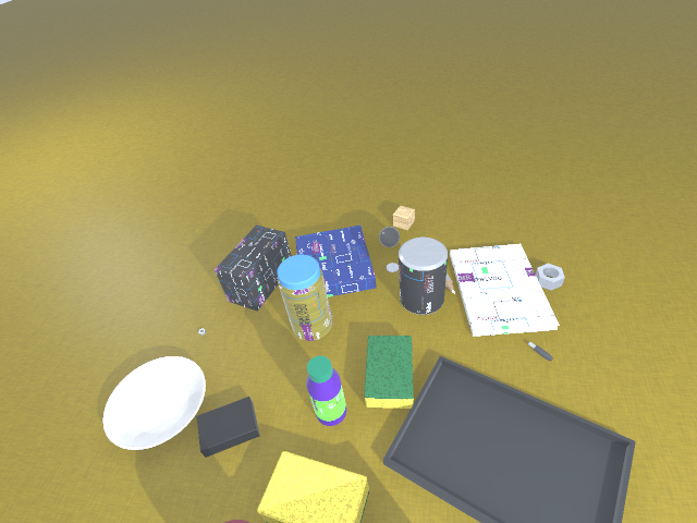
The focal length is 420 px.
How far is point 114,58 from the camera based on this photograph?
1937 mm

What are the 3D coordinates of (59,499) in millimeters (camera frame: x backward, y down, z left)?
(-542, 304, 369)

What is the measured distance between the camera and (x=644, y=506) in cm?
47.1

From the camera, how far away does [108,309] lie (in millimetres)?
778

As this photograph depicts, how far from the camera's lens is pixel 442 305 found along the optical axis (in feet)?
2.31

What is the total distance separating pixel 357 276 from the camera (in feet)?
2.41

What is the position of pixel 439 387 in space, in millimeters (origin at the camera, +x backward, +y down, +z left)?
(-596, 177, -128)

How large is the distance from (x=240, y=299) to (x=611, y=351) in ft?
1.92

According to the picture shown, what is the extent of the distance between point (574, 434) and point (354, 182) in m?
0.67

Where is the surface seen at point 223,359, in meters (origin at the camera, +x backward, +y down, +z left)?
(-0.673, 0.155, 0.198)

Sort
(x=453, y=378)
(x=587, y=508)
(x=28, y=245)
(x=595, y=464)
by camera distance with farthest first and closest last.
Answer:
(x=28, y=245) > (x=453, y=378) > (x=595, y=464) > (x=587, y=508)

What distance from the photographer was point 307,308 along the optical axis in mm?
621

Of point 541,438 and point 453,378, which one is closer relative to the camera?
point 541,438

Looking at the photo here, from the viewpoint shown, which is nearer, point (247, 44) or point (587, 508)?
point (587, 508)

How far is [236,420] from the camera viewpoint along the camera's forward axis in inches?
22.53

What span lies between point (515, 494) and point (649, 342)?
1.028ft

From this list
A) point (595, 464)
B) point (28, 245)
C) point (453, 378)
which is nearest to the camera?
point (595, 464)

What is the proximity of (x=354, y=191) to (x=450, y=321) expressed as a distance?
417 mm

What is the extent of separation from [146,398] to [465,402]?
1.518 ft

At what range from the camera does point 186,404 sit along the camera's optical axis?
616 mm

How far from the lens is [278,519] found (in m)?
0.46

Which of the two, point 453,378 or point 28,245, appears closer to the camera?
point 453,378

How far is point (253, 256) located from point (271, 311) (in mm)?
100
